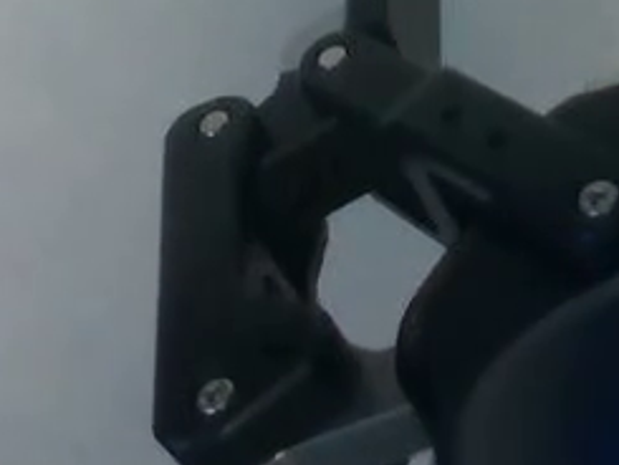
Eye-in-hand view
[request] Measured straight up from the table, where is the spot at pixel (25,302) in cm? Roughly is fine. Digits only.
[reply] 0
